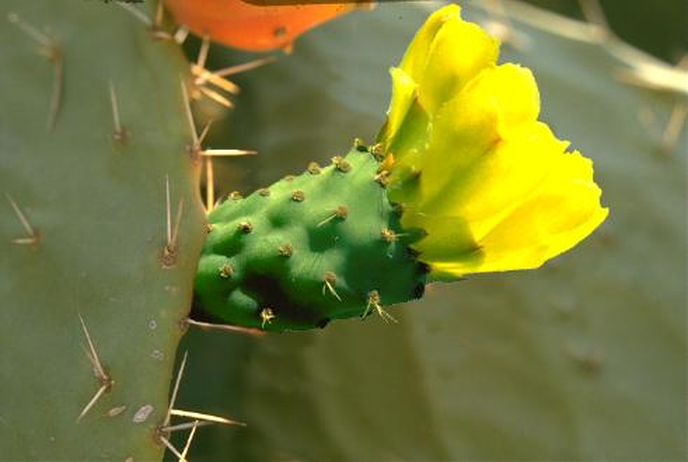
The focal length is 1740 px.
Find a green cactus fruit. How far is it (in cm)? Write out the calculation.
Position in the image: (308, 249)
Endpoints: (196, 280), (412, 233)
Apparent span = sqrt((412 - 196)^2 + (280 - 233)^2) = 221 px
True span: about 4.5 cm
Distance from the camera = focal length * true span / apparent span = 1740 * 4.5 / 221 = 35.4 cm
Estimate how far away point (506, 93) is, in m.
0.343
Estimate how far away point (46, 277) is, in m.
0.361
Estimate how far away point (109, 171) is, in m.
0.372
